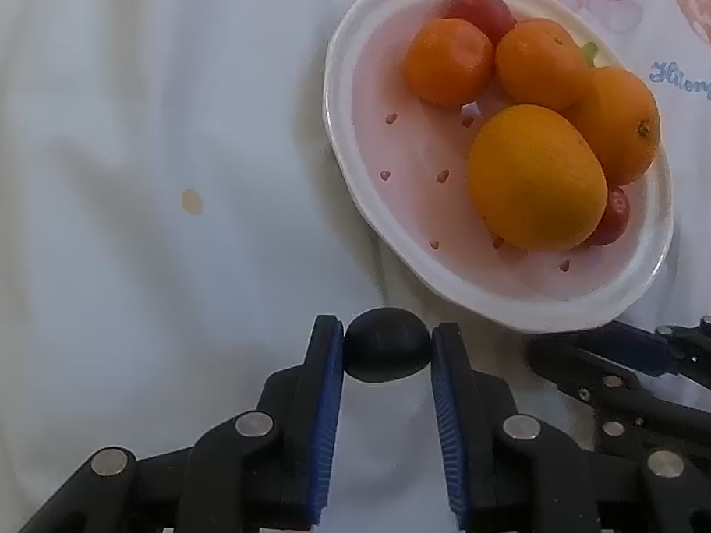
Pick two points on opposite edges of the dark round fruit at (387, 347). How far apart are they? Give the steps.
True size ≈ 1.9 cm
Edges: (387, 307), (387, 382)
Size in pixels = 382 − 307 = 75 px
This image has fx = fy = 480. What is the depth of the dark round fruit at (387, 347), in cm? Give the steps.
Distance = focal length × true size / size in pixels = 480 × 1.9 / 75 = 12.2 cm
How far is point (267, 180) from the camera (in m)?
0.182
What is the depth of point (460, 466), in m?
0.072
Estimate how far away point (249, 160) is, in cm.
18.1
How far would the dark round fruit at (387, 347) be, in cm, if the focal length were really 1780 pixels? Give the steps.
Distance = focal length × true size / size in pixels = 1780 × 1.9 / 75 = 45.1 cm
